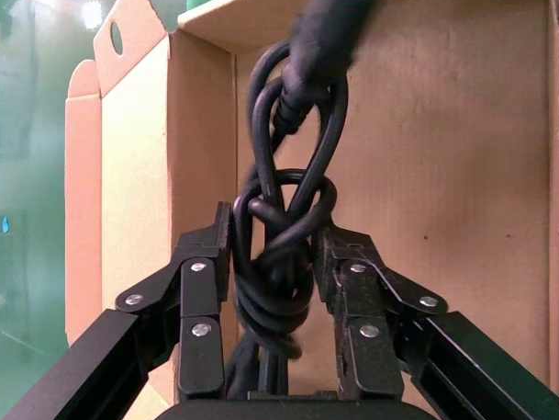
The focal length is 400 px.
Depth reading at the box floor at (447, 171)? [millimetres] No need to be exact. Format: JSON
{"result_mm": 200}
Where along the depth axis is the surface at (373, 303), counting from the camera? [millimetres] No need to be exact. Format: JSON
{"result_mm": 109}
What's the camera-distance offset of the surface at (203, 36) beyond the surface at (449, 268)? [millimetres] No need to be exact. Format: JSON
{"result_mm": 42}
